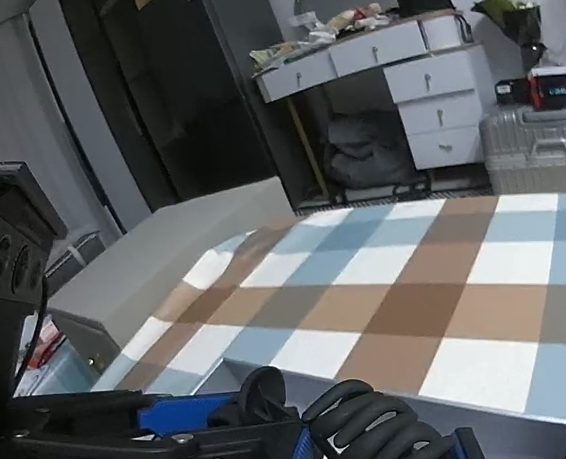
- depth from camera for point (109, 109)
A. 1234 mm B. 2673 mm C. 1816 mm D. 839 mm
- B
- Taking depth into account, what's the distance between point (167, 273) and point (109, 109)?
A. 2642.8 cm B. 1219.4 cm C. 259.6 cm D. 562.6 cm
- C
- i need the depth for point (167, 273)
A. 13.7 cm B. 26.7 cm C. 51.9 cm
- C
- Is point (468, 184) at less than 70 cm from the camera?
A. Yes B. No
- B
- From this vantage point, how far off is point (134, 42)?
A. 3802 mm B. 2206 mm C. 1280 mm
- B
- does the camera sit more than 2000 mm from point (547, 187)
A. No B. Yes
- A
